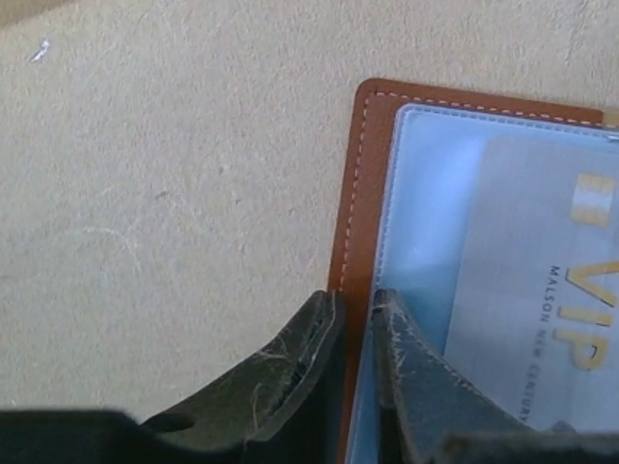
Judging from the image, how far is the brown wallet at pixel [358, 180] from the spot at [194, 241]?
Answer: 4.5 cm
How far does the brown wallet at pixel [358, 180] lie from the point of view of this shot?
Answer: 15.4 cm
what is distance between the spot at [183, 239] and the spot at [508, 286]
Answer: 8.3 cm
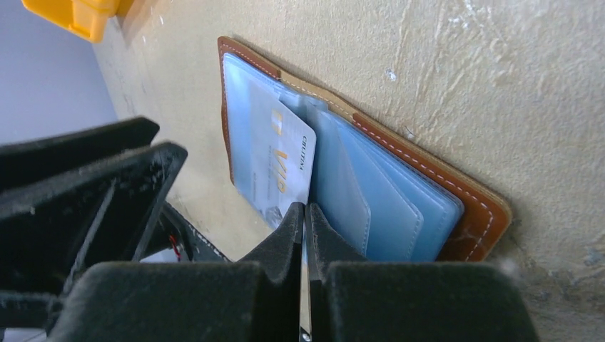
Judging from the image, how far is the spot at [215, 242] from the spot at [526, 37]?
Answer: 33.6 cm
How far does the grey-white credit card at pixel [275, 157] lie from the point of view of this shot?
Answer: 15.9 cm
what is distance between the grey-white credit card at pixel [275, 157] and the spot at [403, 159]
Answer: 7.7 cm
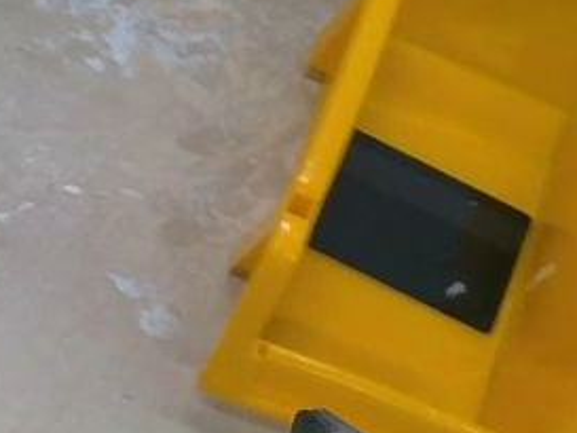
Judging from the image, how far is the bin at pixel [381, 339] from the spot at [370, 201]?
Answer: 5.4 cm
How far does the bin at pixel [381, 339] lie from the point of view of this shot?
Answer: 35.7 cm
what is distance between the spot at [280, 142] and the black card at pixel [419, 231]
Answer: 6.4 cm
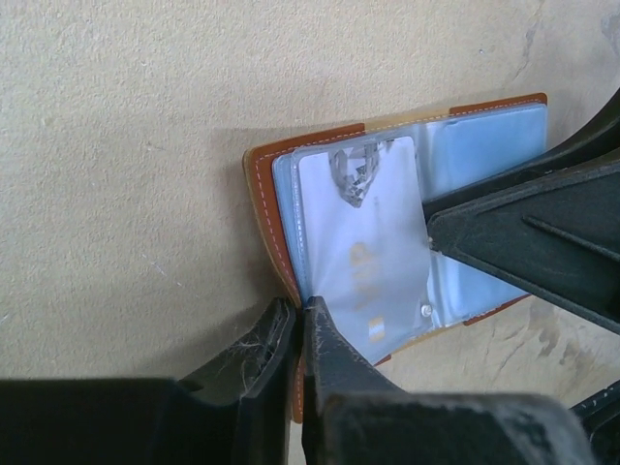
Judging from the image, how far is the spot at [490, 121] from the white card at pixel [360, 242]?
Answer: 8.2 cm
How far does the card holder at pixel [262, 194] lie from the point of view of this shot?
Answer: 13.1 cm
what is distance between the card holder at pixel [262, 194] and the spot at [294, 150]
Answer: 1.9 cm
